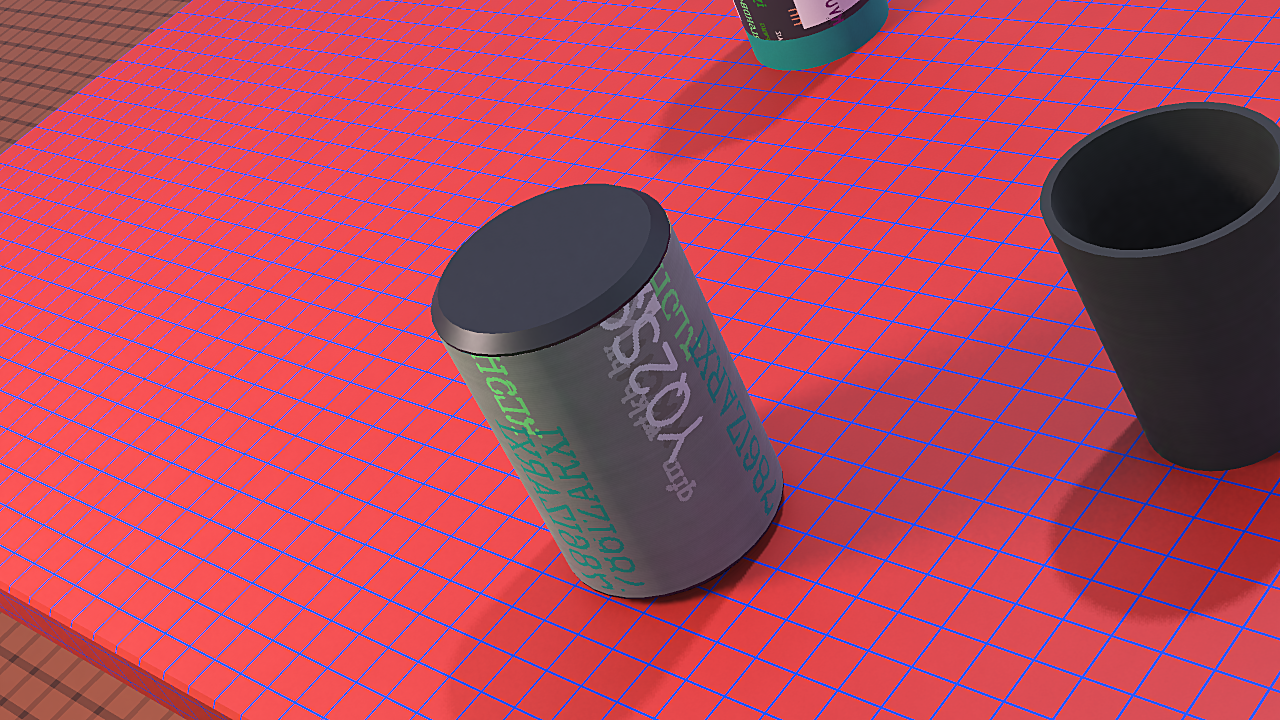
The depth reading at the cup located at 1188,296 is 50 cm.
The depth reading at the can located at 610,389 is 54 cm.
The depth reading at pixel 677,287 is 55 cm.
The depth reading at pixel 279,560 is 68 cm.
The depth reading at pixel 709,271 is 72 cm.
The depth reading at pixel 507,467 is 68 cm.
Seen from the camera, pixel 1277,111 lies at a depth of 67 cm.
